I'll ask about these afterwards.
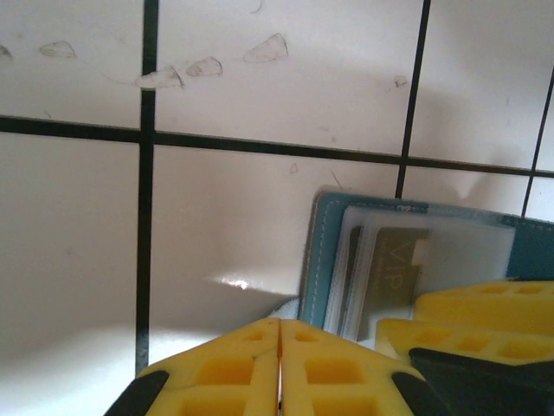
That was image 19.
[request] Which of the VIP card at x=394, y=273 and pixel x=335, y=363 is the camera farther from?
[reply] The VIP card at x=394, y=273
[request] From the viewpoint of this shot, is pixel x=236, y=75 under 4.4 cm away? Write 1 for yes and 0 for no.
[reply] 0
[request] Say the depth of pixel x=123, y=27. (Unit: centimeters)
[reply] 8.7 cm
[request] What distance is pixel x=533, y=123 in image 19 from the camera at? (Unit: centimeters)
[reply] 17.8 cm
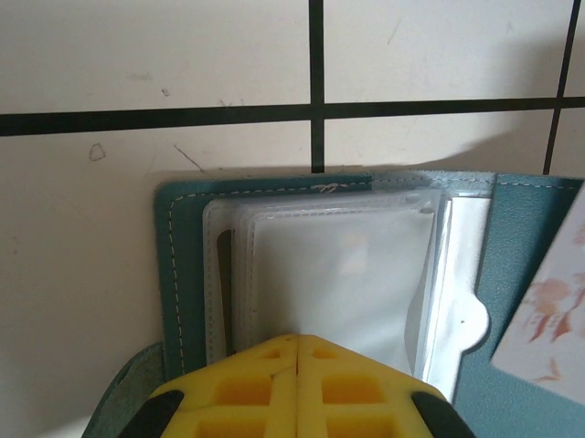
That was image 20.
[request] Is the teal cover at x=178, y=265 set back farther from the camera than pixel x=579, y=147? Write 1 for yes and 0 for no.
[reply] 0
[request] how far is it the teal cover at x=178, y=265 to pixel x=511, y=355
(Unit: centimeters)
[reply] 10.4 cm
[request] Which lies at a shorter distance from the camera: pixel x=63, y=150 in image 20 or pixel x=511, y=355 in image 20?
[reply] Pixel x=63, y=150 in image 20
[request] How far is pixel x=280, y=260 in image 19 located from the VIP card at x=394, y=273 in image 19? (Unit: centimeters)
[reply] 4.7 cm
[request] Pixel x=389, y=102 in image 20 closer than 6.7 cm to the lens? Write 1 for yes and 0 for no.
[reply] 0
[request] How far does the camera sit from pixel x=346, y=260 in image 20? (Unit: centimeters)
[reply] 9.1 cm
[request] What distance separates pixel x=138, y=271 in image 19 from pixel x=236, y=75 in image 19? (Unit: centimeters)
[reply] 6.5 cm
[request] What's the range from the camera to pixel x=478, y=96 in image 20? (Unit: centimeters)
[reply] 11.4 cm
